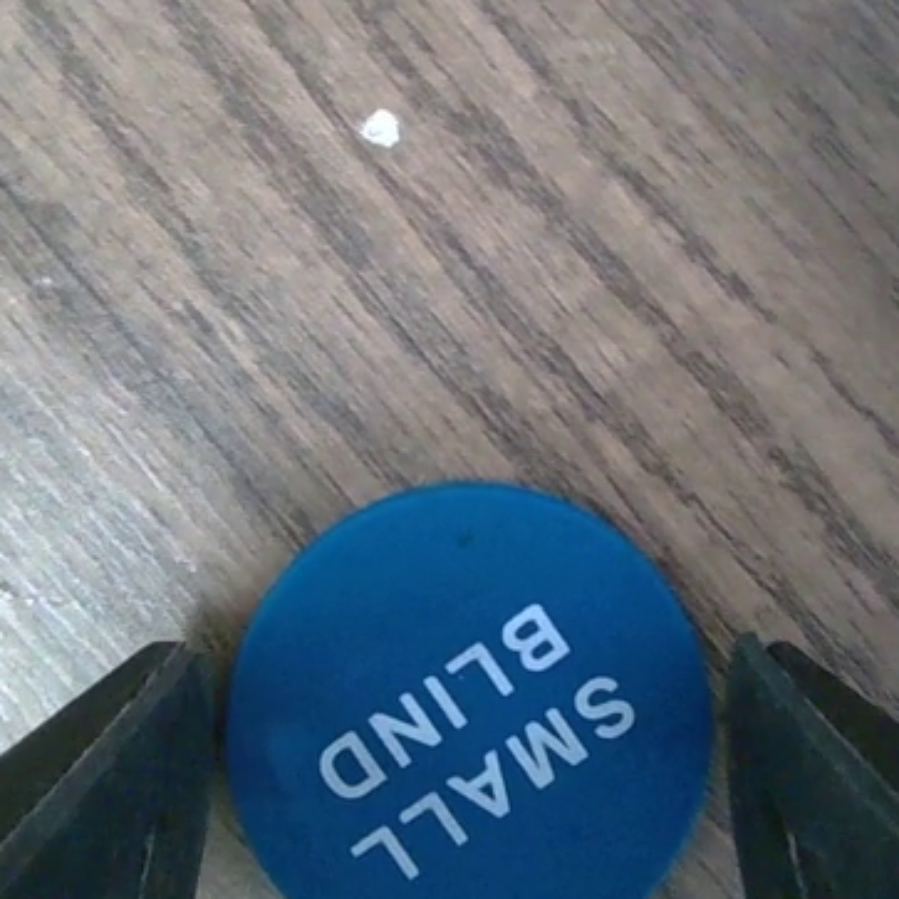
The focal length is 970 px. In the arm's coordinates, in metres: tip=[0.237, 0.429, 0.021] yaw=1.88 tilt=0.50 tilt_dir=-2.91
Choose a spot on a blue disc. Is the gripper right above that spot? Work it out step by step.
Blue disc: at (471, 699)
Going straight down, the gripper lands at: (469, 700)
Error right in the picture ≈ -0.001 m
Error up in the picture ≈ 0.001 m
Picture right, in the arm's axes = (cos(yaw), sin(yaw)) = (cos(1.88), sin(1.88)) = (-0.304, 0.953)
Picture up, in the arm's axes = (-sin(yaw), cos(yaw)) = (-0.953, -0.304)
Move = error right × picture right + error up × picture up = -0.001 × (-0.304, 0.953) + 0.001 × (-0.953, -0.304) = (-0.001, -0.001) m
Goal = tip + move = (0.237, 0.429) + (-0.001, -0.001) = (0.236, 0.428) m
Distance to move = √((-0.001)² + (-0.001)²) = 0.001 m
Lined up (within 0.02 m)? 0.001 < 0.02, so yes
